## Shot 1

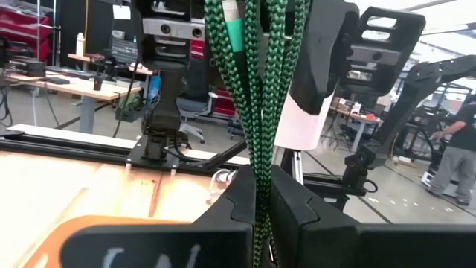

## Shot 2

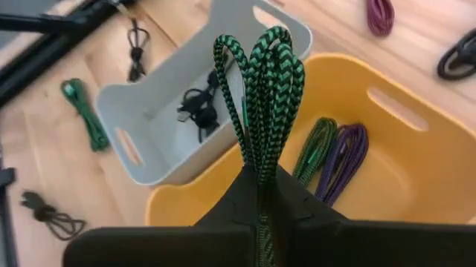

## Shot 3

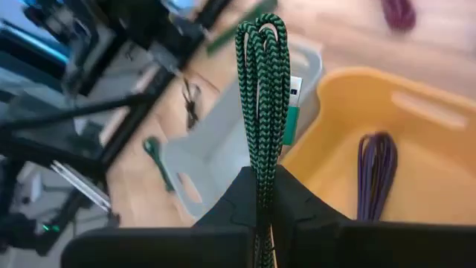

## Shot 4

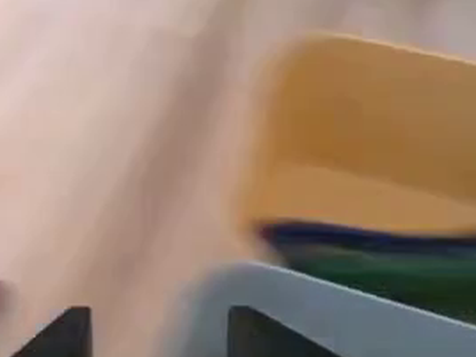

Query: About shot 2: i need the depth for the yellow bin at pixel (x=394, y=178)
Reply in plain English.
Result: It's roughly 8.0 inches from the lens.
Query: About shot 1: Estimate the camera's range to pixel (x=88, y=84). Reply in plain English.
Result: About 70.7 inches from the camera.
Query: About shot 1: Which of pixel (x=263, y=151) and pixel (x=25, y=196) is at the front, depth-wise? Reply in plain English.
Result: That would be pixel (x=263, y=151).
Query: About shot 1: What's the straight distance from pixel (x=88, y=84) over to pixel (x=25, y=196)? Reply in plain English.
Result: Roughly 65.0 inches in a straight line.
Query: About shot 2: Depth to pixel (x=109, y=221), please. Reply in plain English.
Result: Around 11.0 inches.
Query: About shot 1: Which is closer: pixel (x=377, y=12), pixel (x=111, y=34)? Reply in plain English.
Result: Pixel (x=377, y=12) is the nearer one.
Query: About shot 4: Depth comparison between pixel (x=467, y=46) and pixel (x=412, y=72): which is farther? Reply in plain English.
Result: It would be pixel (x=467, y=46).
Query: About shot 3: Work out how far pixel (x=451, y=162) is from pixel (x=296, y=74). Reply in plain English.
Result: 6.9 inches or so.
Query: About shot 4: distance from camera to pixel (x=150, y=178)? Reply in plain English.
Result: It's roughly 13.0 inches from the lens.
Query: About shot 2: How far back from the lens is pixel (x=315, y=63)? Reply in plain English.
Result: 7.6 inches or so.
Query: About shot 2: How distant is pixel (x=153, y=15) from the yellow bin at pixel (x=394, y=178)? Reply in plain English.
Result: Close to 16.5 inches.
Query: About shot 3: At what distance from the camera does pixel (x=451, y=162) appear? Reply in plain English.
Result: 6.9 inches or so.
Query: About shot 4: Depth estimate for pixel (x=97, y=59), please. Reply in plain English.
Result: I'd say 15.7 inches.
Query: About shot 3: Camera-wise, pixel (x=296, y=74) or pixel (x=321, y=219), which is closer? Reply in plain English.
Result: That would be pixel (x=321, y=219).
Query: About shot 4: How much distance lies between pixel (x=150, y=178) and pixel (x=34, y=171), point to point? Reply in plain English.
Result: Estimated: 2.6 inches.
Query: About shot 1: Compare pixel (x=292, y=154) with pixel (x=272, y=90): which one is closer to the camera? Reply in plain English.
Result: Pixel (x=272, y=90) is in front.
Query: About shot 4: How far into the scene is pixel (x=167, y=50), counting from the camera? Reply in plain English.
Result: 16.4 inches from the camera.
